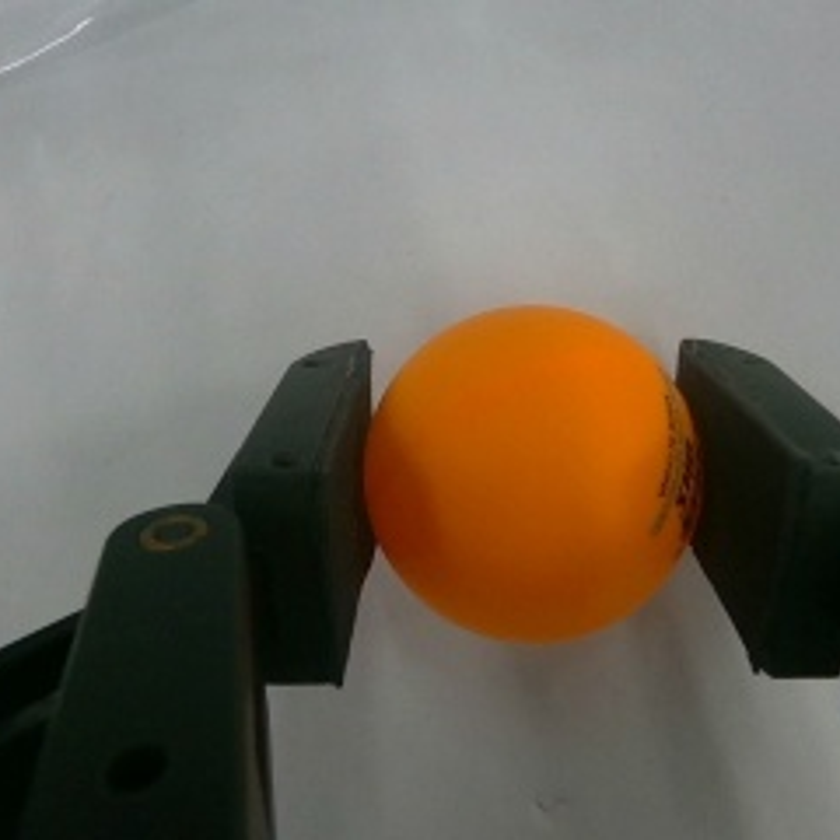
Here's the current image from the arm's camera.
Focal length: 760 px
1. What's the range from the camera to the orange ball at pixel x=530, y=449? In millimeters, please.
83 mm
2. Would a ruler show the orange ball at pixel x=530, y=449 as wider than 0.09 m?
no
